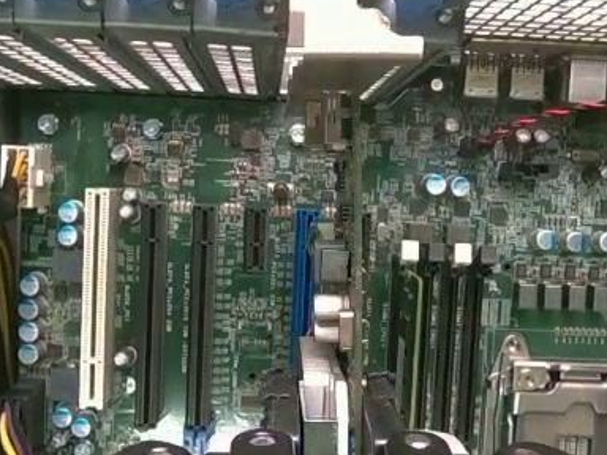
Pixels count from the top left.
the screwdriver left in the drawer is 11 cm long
Q1. From the camera, how far is the motherboard at pixel x=212, y=236?
A1. 9.7 in

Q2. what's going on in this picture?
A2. a gripper is reaching into an open computer, over a green circuit board with slots, capacitors and a card standing on edge.

Q3. How far away from the viewer does the spot at pixel x=386, y=305 sit?
A3. 10.1 in

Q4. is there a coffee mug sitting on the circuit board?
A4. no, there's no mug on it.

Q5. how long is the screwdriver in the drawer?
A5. 11 cm

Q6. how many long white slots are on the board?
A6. just one

Q7. Depth of the spot at pixel x=554, y=90 from the viewer?
A7. 9.4 in

